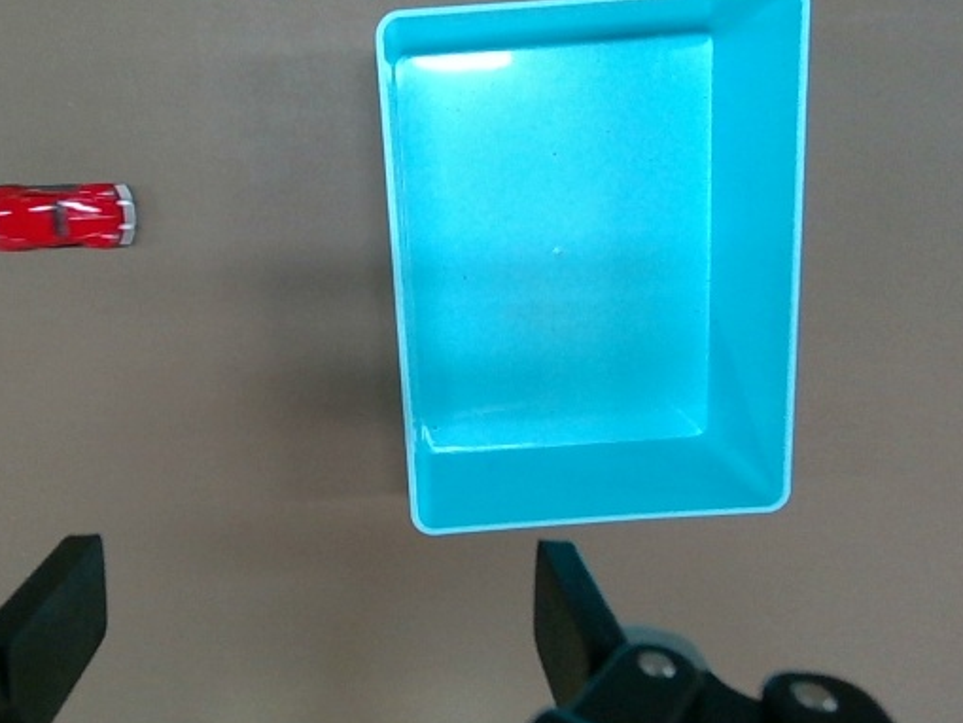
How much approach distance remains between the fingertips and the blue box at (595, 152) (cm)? 36.8
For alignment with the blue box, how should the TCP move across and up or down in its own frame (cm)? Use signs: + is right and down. (16.9, -11.7)
